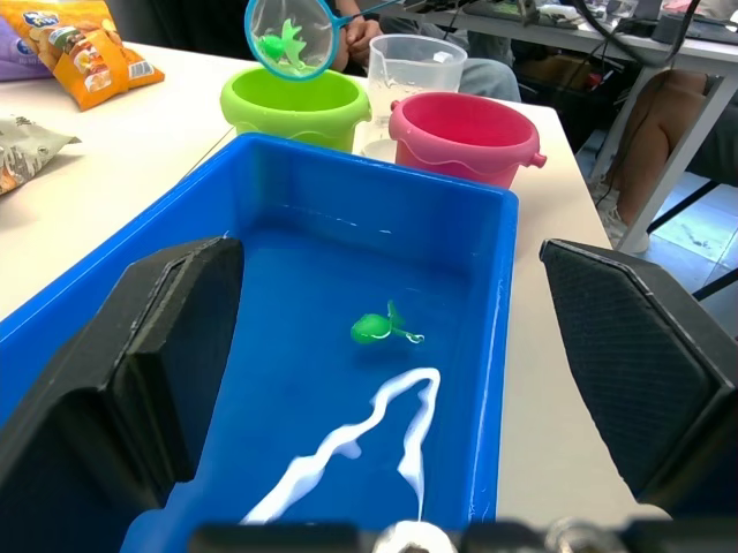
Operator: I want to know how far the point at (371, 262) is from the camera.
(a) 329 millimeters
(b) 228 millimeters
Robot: a
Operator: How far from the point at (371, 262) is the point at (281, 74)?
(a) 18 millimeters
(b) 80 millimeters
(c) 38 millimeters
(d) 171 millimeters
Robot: d
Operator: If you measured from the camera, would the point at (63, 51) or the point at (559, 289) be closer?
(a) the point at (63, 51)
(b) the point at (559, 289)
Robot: b
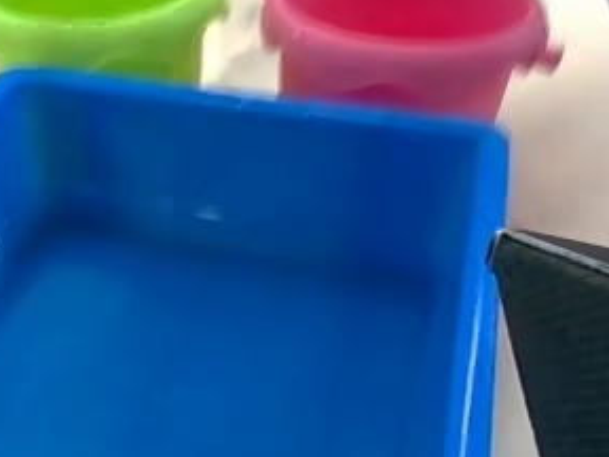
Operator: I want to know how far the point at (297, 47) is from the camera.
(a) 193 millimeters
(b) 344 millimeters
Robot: b
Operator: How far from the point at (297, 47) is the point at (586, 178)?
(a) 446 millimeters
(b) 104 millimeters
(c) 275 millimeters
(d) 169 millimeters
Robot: d
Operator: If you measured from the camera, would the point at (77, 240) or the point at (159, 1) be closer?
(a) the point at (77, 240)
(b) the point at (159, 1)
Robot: a
